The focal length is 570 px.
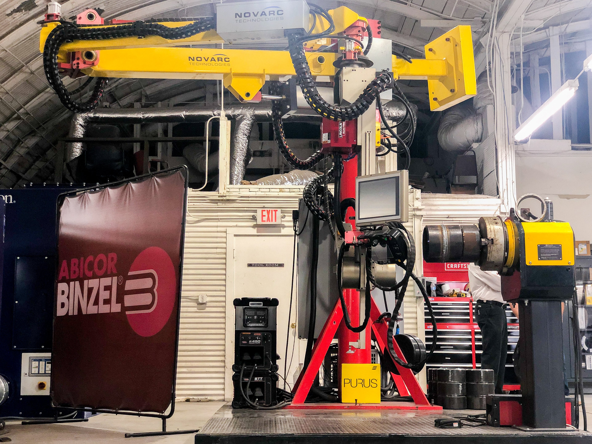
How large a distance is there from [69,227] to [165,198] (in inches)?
46.6

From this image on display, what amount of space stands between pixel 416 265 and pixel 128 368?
4034 mm

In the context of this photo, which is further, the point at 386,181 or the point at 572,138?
the point at 572,138

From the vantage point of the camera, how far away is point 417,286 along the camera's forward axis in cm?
741

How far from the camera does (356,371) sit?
3.97m

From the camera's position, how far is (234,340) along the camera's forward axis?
234 inches

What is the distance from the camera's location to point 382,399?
4.33 m

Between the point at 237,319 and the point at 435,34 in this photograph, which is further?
the point at 435,34

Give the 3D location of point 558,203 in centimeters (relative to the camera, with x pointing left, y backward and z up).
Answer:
(-396, -855, 29)

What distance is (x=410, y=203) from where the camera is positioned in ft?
23.8

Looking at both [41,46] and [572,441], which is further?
[41,46]

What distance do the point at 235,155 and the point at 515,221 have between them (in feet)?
17.1

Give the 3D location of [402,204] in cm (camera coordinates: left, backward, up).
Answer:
(-67, -353, 11)

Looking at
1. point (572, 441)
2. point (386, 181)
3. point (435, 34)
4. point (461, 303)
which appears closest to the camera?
point (572, 441)

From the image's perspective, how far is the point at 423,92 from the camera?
403 inches

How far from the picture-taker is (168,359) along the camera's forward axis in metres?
4.01

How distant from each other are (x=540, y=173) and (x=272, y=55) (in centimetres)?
578

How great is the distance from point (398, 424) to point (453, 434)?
0.43 metres

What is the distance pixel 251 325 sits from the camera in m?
4.56

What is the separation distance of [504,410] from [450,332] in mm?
4157

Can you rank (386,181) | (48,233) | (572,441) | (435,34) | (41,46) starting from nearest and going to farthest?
(572,441), (386,181), (41,46), (48,233), (435,34)

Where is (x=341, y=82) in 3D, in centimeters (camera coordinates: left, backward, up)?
(-33, -407, 100)

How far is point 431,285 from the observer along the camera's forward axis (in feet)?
24.3
